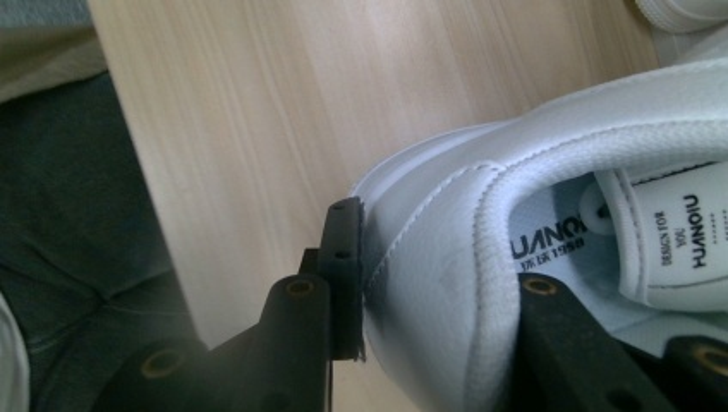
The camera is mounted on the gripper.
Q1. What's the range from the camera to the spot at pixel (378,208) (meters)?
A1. 0.128

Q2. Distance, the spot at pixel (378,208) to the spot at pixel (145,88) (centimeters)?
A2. 16.3

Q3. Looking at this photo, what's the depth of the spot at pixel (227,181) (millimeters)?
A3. 210

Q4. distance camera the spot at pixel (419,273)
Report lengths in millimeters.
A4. 85

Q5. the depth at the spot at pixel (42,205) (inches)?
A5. 10.6

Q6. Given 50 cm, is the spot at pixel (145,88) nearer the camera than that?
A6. Yes.

